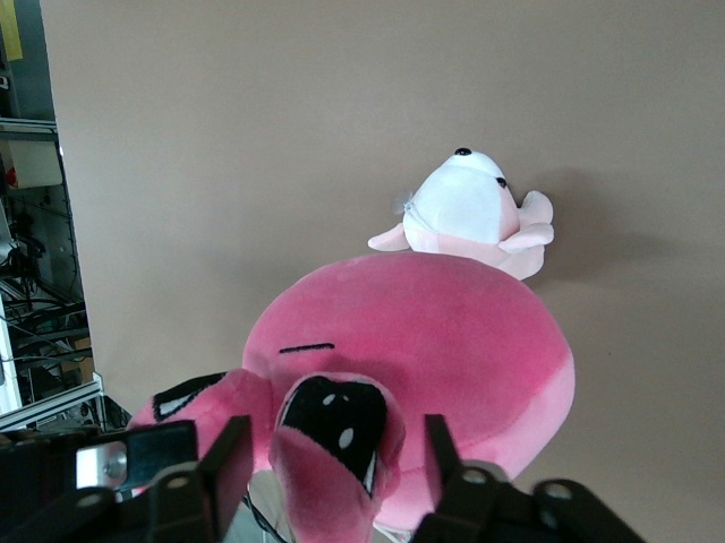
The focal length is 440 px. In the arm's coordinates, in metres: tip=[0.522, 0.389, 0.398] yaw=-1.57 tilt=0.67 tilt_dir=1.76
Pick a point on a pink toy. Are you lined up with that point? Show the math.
Pink toy: pixel (378, 342)
Going straight down, the gripper lands at: (336, 432)
Offset right in the image ≈ -0.010 m (measured in the arm's xy plane; from this camera angle, the point appears right of the landing spot)
Offset up in the image ≈ 0.020 m
Image right, in the arm's axes = (cos(yaw), sin(yaw)) = (cos(-1.57), sin(-1.57)) = (0.001, -1.000)
Image up, in the arm's axes = (-sin(yaw), cos(yaw)) = (1.000, 0.001)
Move = offset right × image right + offset up × image up = -0.010 × (0.001, -1.000) + 0.020 × (1.000, 0.001) = (0.020, 0.010) m
New position = tip + move = (0.522, 0.389) + (0.020, 0.010) = (0.542, 0.399) m
Length of the move = √(0.020² + 0.010²) = 0.022 m
Lined up (within 0.02 m)? 0.022 ≥ 0.02, so no
